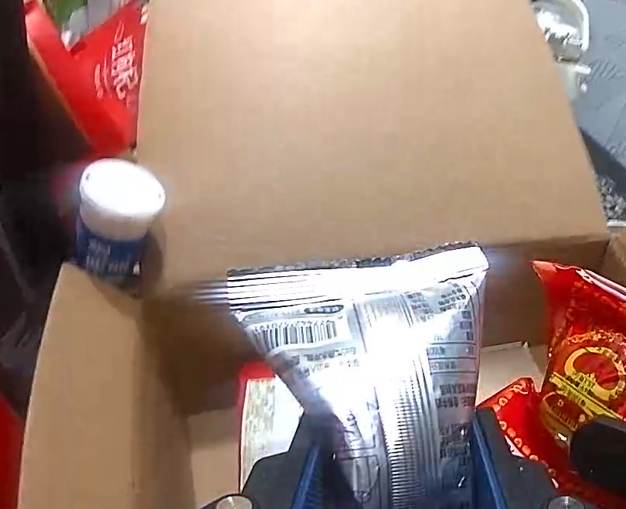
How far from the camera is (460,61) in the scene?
22.9cm

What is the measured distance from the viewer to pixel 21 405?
7.83 inches

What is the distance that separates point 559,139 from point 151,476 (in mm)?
247

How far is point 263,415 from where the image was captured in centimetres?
18.5

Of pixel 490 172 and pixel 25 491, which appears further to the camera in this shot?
pixel 490 172

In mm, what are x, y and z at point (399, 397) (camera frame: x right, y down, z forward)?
(17, 29, 93)

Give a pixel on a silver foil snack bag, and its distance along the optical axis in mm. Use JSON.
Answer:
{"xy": [389, 389], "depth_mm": 94}

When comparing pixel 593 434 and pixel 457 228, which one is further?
pixel 457 228

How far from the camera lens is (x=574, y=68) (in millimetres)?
401

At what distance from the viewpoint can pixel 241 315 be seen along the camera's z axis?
4.40 inches

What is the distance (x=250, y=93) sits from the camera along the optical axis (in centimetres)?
21.0

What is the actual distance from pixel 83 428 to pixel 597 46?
0.778m

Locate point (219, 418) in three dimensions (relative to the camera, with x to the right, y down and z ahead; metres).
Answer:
(-0.051, 0.083, 0.234)

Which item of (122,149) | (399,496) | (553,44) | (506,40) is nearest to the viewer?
(399,496)

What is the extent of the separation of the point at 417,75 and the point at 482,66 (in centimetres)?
4.0

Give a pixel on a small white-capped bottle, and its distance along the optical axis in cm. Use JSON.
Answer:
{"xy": [118, 221], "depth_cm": 15.8}

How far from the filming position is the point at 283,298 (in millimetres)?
111

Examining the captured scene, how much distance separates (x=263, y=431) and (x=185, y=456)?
54mm

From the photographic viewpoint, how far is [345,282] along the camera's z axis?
11.1 cm

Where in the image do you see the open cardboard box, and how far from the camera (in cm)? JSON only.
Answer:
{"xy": [350, 82], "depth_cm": 21.7}
